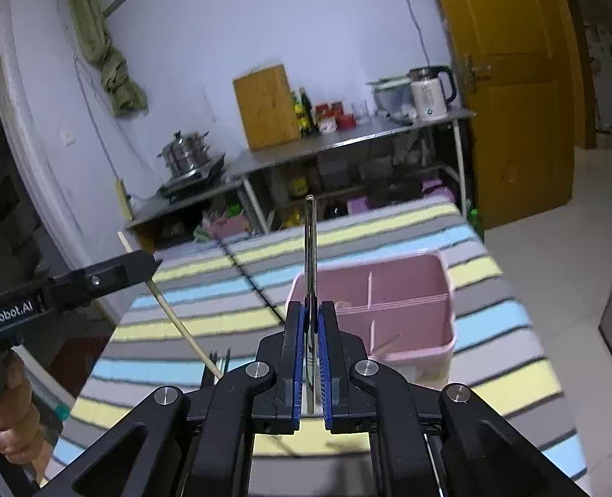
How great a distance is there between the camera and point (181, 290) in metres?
0.627

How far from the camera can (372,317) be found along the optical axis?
0.864 ft

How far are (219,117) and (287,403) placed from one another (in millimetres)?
1791

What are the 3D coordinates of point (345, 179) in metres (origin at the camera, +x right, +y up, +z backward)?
(0.218, 0.382, -1.611)

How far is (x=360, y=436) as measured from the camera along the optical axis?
0.867 feet

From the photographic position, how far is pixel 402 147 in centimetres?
148.6

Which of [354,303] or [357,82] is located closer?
[354,303]

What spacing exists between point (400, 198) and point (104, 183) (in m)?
1.533

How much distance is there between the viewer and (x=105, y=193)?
4.204 ft

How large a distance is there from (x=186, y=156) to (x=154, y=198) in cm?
42.5

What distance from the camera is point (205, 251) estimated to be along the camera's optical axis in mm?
764

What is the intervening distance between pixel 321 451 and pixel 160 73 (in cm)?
194.7

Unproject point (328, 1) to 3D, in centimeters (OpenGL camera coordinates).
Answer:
(12.2, 134.7, -119.3)

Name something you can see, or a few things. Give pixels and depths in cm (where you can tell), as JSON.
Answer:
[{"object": "thin metal utensil", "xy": [310, 245]}, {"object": "chopstick", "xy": [179, 323]}, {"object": "pink divided tray", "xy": [445, 298], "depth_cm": 23.7}]

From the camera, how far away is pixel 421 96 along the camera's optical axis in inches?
42.59

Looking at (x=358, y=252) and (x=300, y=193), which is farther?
(x=300, y=193)

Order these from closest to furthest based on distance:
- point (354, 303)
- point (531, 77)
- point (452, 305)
point (452, 305) < point (354, 303) < point (531, 77)

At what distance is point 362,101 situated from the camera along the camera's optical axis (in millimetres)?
1458
